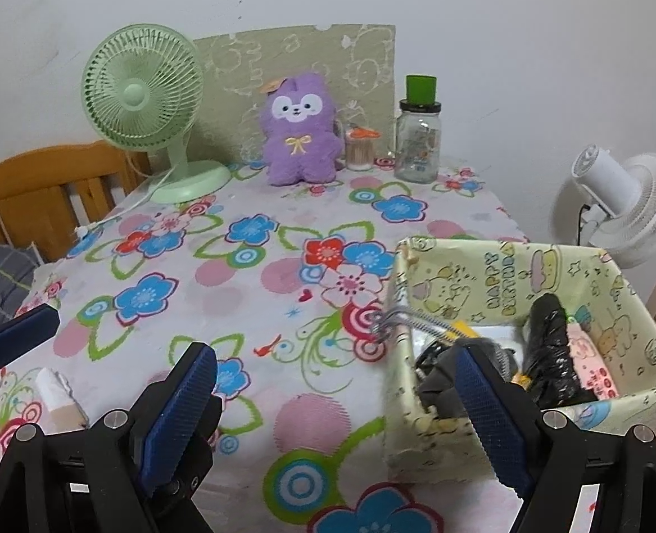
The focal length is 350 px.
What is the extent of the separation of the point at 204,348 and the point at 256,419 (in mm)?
168

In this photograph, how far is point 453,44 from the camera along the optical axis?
553 mm

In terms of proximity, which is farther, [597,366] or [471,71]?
[471,71]

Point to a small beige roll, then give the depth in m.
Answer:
[55, 392], 0.240 m

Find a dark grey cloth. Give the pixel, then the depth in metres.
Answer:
(436,379), 0.179 metres

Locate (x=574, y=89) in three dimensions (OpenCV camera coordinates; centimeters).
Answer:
(56.5, -40.1, 56.8)

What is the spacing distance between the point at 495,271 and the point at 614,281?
0.361 ft

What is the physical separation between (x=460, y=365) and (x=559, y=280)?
0.212 m

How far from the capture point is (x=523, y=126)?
64.1 centimetres

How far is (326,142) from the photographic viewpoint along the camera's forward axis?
1.894 feet

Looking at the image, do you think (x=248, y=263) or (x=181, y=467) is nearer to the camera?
(x=181, y=467)

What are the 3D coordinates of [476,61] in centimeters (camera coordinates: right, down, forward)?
(30.2, -41.6, 56.9)

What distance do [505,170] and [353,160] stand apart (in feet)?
1.217

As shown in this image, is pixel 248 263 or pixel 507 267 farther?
pixel 248 263

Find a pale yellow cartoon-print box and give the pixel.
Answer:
[534, 265]

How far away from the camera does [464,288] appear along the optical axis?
26.9cm

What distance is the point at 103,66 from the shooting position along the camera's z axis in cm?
38.8

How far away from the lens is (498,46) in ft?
1.781

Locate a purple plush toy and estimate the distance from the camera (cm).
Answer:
(303, 131), 56.4 cm

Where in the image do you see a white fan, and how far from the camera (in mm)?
(623, 202), 524 mm

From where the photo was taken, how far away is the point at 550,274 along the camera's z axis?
25.1 cm

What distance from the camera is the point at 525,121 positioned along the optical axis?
633 mm
